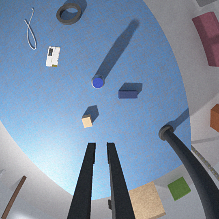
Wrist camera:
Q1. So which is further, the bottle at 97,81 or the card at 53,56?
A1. card

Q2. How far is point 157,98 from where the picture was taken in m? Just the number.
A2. 0.479

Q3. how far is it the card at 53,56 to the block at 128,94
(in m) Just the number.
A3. 0.345

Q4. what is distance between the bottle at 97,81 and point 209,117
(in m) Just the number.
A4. 2.466

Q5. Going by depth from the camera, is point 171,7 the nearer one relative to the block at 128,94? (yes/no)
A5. no

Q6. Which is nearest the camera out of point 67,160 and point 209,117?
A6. point 67,160

